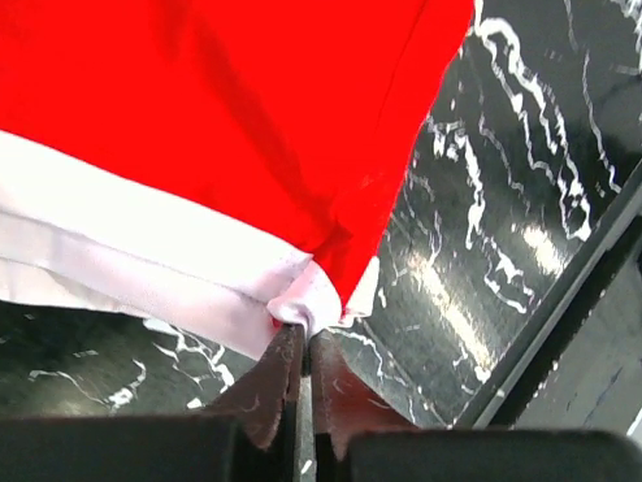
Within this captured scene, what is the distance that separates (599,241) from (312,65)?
9.21 inches

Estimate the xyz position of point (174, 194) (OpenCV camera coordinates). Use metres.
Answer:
(-0.045, -0.014, 0.156)

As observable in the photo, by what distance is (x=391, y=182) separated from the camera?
0.196 meters

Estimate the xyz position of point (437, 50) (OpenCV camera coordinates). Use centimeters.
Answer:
(4.5, -7.4, 20.1)

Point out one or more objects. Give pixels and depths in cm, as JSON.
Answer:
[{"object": "red fabric", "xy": [198, 74], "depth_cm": 15.8}]

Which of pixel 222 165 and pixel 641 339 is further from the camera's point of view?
pixel 641 339

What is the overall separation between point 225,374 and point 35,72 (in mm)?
111

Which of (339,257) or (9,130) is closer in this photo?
(9,130)

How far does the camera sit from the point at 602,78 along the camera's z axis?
27.7cm

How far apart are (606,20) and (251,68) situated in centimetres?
21.0

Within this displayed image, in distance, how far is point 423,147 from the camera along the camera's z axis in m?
0.214

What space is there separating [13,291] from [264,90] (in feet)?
0.315

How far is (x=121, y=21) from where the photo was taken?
14.5 centimetres

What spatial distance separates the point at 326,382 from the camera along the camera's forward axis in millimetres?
95

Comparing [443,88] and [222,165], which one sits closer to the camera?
[222,165]

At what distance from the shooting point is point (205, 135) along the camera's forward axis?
16.1 centimetres

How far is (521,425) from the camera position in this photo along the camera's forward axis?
28.6 cm

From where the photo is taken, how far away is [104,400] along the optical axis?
0.516 ft
